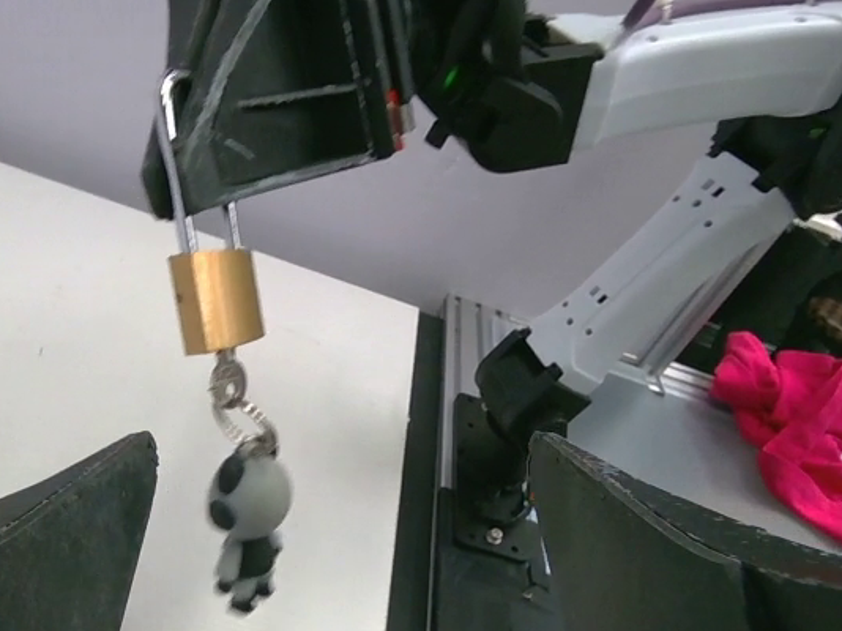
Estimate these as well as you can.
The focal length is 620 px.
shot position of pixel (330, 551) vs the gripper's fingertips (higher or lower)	lower
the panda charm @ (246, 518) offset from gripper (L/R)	left: 2.8 cm
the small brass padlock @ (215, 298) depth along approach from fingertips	3.6 cm
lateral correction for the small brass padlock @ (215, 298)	left
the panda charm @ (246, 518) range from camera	18.1 cm
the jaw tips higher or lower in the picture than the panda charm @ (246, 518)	higher
